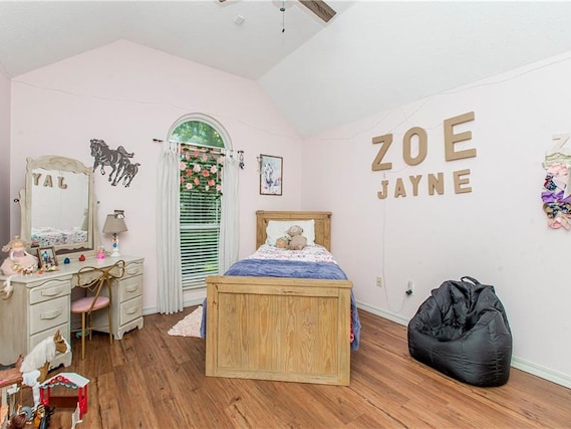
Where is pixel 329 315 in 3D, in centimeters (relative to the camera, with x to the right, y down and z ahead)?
(30, 69, 185)

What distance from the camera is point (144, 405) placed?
159 centimetres

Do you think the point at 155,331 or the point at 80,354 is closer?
the point at 80,354

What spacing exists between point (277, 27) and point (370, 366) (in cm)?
314

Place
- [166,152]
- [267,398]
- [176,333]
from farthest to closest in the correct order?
[166,152]
[176,333]
[267,398]

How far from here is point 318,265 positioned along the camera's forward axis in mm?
2346

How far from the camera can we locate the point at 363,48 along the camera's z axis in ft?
8.60

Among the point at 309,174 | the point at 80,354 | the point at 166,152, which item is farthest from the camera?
the point at 309,174

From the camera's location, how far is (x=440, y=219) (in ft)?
8.52

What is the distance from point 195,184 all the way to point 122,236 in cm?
98

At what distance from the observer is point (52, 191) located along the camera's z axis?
90.0 inches

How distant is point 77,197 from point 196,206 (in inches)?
47.5

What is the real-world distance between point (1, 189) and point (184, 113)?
1.84 m

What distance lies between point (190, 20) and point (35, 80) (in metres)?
1.51

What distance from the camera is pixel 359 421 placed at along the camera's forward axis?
1.51 m

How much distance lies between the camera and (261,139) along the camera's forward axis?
12.7 feet

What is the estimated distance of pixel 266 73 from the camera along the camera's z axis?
359 centimetres

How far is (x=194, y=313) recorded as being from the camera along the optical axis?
3043 mm

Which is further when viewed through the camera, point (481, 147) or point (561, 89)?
point (481, 147)

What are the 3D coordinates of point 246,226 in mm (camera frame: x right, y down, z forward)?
(-547, 165, 3716)

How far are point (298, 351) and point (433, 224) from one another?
1.77 m

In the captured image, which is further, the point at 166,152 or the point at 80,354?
the point at 166,152

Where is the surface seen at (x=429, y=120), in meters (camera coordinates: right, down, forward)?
(1.39, -0.92, 2.67)
